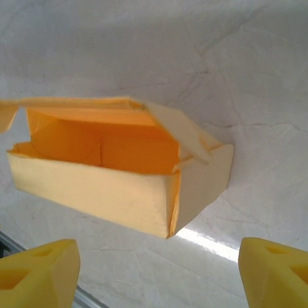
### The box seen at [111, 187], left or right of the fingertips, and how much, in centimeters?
2.7 cm to the left, approximately.

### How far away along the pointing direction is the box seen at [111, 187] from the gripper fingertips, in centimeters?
6.2 cm or so.

